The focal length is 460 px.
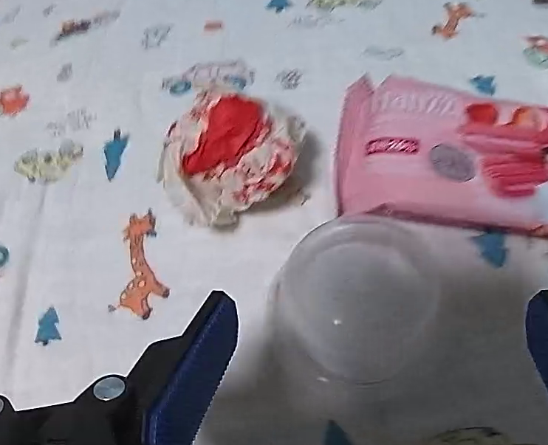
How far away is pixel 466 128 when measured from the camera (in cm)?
17.4

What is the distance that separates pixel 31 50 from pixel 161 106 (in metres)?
0.163

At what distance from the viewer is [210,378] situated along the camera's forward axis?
0.102 meters

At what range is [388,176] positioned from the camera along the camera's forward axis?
172mm

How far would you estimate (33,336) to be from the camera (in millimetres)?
180

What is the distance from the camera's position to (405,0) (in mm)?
282

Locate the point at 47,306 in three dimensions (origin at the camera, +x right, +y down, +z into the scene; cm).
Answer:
(-10.5, 3.9, 18.8)

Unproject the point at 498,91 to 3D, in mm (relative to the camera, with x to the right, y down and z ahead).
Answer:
(122, -73, 222)

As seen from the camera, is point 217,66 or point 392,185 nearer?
point 392,185

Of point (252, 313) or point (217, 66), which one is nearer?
point (252, 313)

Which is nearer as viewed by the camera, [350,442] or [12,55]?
[350,442]

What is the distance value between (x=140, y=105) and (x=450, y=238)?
7.16 inches

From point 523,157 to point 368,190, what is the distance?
0.227 feet

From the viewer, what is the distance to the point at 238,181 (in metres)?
0.171

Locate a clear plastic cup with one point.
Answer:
[354,297]

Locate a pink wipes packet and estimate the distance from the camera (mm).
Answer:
[473, 160], 169 mm

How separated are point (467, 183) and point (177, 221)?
0.125 metres

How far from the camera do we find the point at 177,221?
20.1cm

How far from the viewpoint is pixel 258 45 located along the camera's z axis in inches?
10.46
